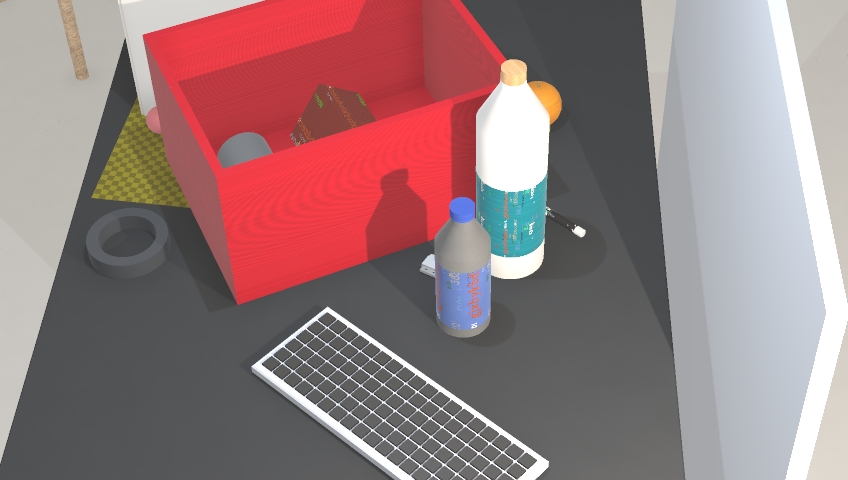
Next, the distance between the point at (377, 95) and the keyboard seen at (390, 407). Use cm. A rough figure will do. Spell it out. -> Fifty-seven centimetres
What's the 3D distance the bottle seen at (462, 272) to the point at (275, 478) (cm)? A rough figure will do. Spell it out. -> Thirty-two centimetres
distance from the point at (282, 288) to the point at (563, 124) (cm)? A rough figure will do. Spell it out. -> Forty-nine centimetres
